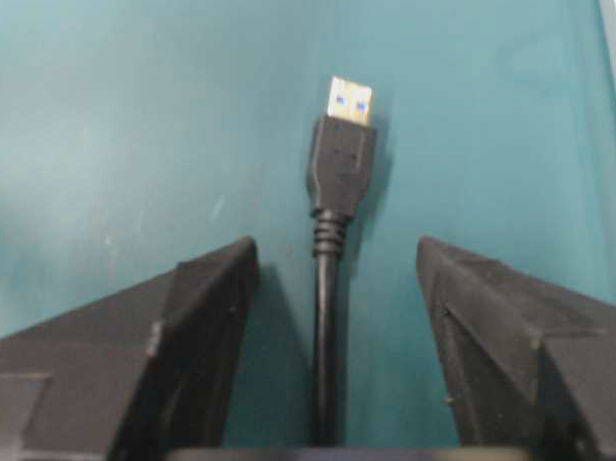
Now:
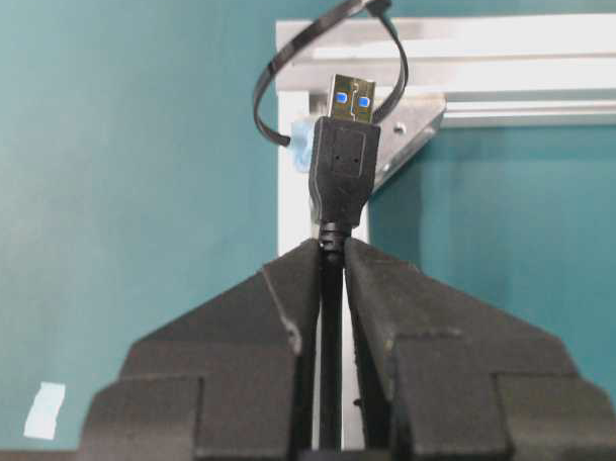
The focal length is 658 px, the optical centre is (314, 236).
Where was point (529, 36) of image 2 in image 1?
out of view
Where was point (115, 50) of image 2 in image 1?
out of view
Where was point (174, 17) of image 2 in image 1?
out of view
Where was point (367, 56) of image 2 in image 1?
out of view
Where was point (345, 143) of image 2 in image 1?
moved
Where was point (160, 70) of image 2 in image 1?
out of view
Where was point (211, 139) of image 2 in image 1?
out of view
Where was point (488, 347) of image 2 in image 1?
on the gripper
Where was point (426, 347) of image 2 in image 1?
on the gripper
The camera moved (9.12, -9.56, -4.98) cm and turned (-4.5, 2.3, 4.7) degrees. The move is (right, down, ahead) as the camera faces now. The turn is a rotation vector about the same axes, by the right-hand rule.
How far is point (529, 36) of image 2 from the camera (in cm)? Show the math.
Same point in image 1: out of view, so can't triangulate
Depth by eye ≈ 22.7 cm
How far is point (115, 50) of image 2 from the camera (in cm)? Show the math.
Same point in image 1: out of view, so can't triangulate
Depth by eye ≈ 25.8 cm
